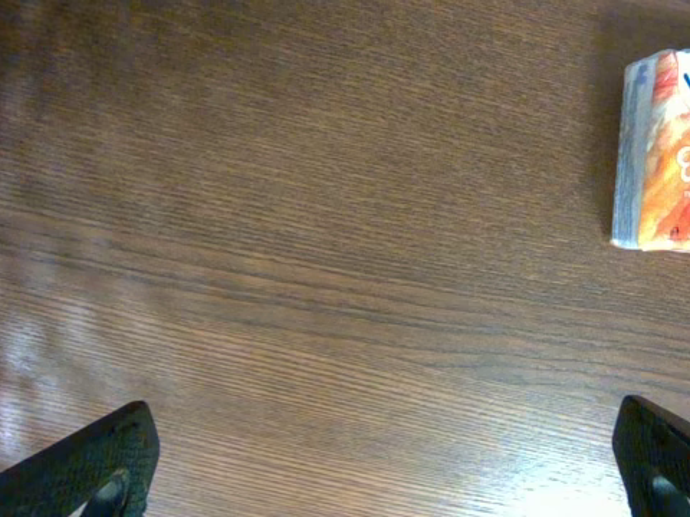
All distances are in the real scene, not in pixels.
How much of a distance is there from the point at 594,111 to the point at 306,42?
125 millimetres

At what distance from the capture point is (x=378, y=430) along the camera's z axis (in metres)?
0.210

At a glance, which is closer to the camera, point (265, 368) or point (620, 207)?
point (620, 207)

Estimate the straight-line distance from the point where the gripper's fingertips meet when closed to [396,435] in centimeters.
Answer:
12.5

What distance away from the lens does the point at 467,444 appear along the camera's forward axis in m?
0.207

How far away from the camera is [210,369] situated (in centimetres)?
21.3

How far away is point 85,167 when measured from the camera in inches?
8.25

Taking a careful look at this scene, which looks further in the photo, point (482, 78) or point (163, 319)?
point (163, 319)

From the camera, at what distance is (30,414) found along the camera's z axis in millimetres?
222

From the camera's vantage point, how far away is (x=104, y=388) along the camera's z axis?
218mm

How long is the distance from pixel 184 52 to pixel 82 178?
7.0cm

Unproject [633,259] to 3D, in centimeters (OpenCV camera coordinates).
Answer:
(12.7, 0.0, 19.4)

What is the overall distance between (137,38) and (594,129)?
0.197 m

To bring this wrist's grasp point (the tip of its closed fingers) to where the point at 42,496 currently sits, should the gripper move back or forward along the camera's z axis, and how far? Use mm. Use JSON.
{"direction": "back", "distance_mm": 25}

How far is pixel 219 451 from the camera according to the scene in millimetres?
217

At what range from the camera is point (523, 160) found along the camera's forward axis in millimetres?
194

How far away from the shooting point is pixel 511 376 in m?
0.203

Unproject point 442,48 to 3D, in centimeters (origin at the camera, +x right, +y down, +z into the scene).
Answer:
(4.1, -8.8, 19.2)

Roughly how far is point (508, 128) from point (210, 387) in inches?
6.80

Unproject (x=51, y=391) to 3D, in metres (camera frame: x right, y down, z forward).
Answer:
(-0.131, 0.060, 0.221)

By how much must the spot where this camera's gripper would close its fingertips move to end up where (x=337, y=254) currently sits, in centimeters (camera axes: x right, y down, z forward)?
(-1.1, -3.5, 10.9)

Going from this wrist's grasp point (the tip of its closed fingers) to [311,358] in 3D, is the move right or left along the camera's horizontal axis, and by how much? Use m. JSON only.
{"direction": "left", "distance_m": 0.023}

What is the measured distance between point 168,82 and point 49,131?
2.18 inches

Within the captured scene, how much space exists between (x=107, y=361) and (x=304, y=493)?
107mm

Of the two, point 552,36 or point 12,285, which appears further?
point 12,285
